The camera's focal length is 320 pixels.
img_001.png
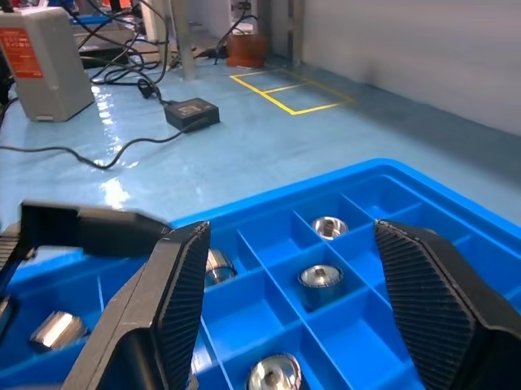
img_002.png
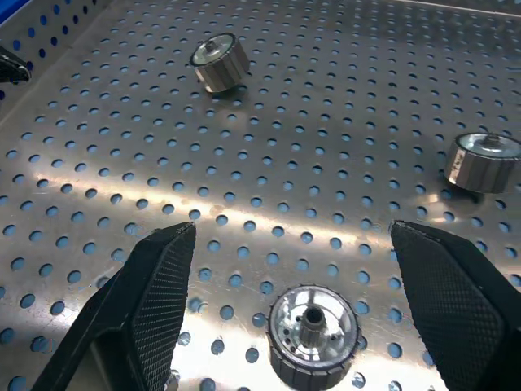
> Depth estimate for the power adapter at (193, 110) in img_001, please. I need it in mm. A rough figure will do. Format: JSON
{"result_mm": 567}
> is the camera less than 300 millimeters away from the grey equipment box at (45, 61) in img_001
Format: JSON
{"result": false}
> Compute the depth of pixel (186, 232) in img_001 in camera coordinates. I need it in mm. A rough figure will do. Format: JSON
{"result_mm": 90}
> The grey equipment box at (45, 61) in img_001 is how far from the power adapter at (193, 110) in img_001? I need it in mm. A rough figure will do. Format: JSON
{"result_mm": 264}
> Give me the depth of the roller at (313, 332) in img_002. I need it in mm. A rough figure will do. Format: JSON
{"result_mm": 125}
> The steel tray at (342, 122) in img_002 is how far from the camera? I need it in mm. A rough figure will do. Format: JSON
{"result_mm": 228}
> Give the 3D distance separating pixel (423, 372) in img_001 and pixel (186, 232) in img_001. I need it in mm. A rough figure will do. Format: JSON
{"result_mm": 69}
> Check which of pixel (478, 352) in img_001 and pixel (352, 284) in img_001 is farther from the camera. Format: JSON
{"result": "pixel (352, 284) in img_001"}
